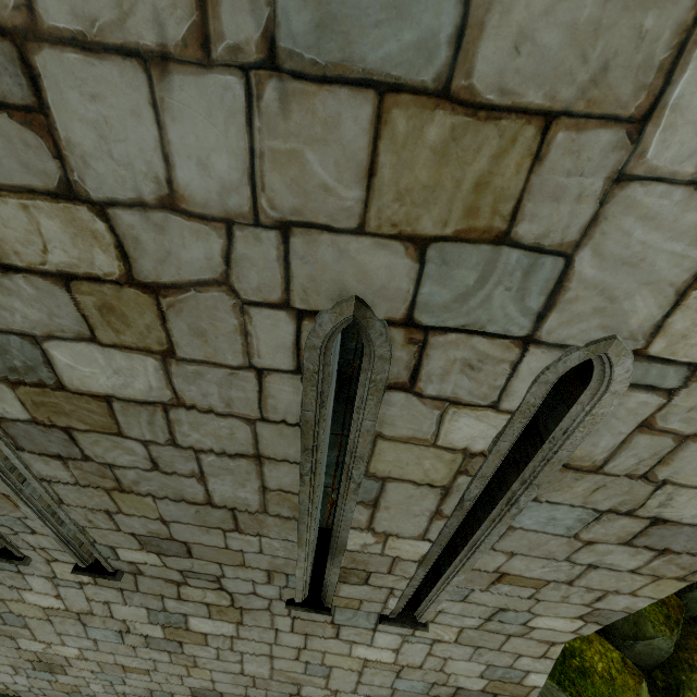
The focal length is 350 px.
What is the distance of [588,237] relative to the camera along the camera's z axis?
108 cm

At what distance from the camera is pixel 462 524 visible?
8.61ft

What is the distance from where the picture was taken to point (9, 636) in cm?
467

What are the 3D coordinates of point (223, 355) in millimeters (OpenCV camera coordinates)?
(-550, 31, 1538)

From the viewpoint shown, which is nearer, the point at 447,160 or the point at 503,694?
the point at 447,160

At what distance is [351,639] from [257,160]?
189 inches

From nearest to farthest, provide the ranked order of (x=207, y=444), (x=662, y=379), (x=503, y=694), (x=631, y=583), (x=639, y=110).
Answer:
(x=639, y=110) < (x=662, y=379) < (x=207, y=444) < (x=631, y=583) < (x=503, y=694)

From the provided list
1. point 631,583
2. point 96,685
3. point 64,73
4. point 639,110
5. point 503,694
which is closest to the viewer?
point 639,110

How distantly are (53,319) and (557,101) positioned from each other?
1984 mm

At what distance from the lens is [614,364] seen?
4.36ft

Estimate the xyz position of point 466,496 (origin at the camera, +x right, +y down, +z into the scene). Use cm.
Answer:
(68, 85, 200)

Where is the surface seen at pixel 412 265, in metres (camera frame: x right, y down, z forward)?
(0.22, -0.28, 1.19)

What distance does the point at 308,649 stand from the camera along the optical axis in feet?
13.4

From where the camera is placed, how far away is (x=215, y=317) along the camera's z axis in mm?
1417

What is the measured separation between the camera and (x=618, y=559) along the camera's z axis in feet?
7.61

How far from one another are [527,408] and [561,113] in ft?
3.60

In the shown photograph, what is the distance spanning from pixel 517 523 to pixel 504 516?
0.47 feet

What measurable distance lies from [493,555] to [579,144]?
258 centimetres

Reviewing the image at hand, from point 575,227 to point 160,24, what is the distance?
4.12 ft

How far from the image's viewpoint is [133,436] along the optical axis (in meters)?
2.01

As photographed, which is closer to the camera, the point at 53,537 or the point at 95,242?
the point at 95,242

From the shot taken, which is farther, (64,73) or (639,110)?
(64,73)

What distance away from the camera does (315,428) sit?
70.8 inches
